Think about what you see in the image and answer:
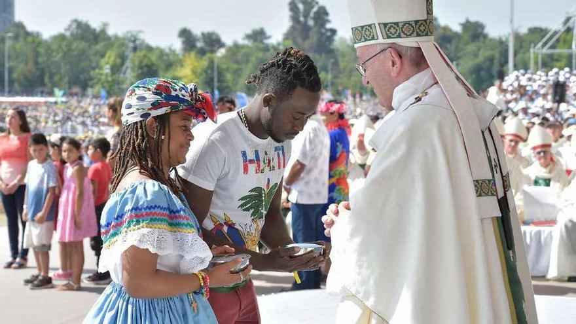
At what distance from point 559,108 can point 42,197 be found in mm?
15328

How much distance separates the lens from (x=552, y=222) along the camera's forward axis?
9289 millimetres

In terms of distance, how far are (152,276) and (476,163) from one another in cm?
109

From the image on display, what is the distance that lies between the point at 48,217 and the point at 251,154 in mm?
5326

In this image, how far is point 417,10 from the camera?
9.27 feet

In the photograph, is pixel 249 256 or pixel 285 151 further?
pixel 285 151

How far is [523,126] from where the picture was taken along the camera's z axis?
10516 millimetres

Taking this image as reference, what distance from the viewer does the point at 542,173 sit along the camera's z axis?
988cm

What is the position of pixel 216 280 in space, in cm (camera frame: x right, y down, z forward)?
(-24, 40, 274)

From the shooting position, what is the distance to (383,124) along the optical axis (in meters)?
2.77

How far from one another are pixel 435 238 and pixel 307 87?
104 centimetres

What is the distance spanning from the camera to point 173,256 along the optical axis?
2.63 m

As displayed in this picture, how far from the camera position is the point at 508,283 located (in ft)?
8.95

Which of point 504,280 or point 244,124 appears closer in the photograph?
point 504,280

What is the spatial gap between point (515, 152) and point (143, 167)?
7.76 meters

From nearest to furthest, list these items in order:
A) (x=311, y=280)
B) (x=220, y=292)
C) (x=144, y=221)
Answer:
1. (x=144, y=221)
2. (x=220, y=292)
3. (x=311, y=280)

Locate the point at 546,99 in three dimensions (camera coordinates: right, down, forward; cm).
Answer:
(706, -170, 2231)

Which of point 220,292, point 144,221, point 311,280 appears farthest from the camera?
point 311,280

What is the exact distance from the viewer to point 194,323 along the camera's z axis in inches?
105

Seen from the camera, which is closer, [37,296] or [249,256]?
[249,256]

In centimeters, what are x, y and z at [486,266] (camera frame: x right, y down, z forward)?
(63, 33, 257)

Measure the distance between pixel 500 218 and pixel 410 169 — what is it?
39cm

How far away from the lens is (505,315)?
8.60ft
